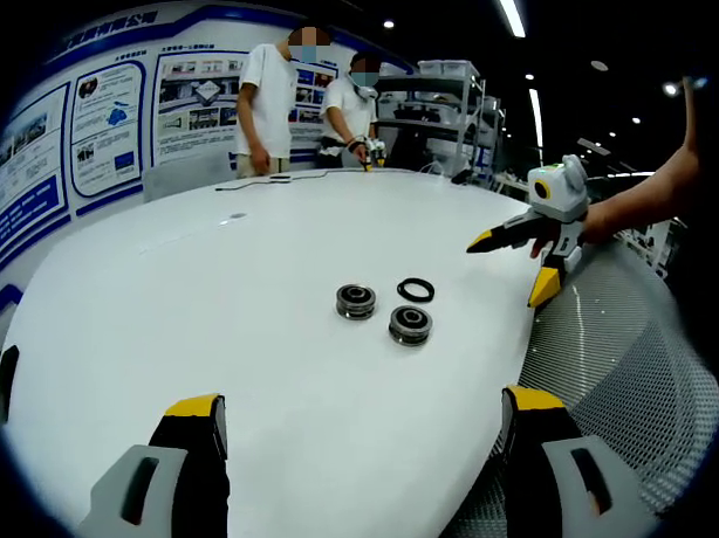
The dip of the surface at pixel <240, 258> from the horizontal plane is 0 deg.
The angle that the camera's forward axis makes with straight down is 61 deg.
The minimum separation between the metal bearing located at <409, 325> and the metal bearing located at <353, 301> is 23 mm.
